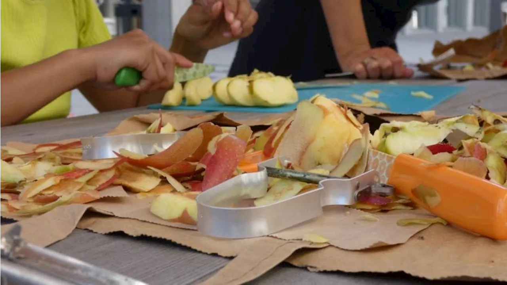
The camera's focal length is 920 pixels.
the sliced apple pile seen at (255, 90) longest dimension:
10.5 centimeters
measured depth of the knife with green handle seen at (179, 74):
126.4 centimeters
